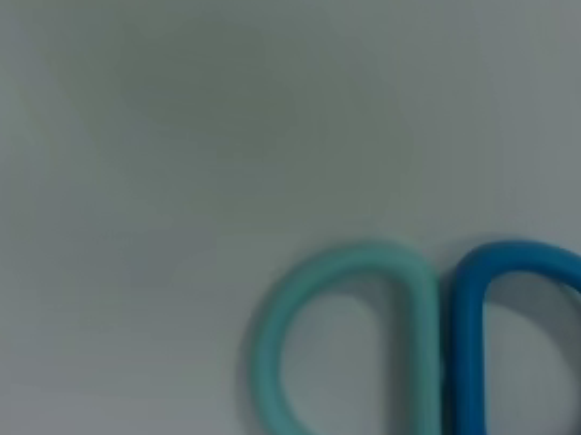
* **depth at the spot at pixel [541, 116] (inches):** 7.5
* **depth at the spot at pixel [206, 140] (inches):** 7.4
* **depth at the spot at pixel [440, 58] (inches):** 7.5
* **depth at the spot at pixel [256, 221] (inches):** 7.5
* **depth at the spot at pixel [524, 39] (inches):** 7.5
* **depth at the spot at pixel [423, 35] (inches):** 7.4
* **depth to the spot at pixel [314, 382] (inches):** 7.5
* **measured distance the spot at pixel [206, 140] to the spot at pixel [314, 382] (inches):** 1.5
